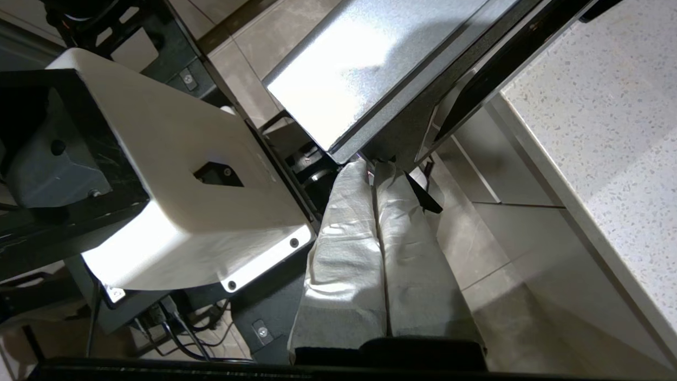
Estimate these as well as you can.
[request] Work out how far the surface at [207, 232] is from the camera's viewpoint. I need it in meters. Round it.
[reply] 0.20 meters.
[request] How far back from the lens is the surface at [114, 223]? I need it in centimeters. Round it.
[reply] 17 centimeters.
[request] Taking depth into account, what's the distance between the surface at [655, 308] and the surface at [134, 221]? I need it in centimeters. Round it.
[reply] 42 centimeters.
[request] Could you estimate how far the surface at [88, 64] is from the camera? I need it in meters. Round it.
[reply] 0.20 meters.
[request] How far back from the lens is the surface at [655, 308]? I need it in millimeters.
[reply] 313 millimeters.
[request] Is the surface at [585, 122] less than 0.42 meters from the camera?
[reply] Yes.
